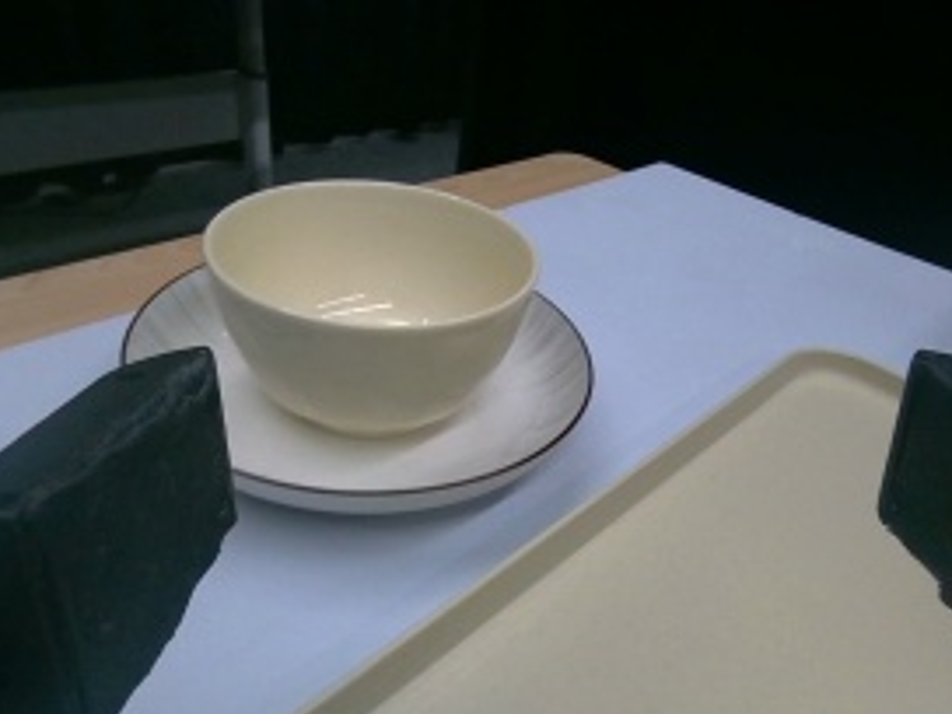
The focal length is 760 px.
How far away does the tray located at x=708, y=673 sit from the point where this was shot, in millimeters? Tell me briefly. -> The z-distance from the camera to the tray located at x=708, y=673 is 230 mm.
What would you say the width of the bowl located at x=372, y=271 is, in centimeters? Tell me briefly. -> To grasp the bowl located at x=372, y=271, the gripper must open about 10.0 cm.
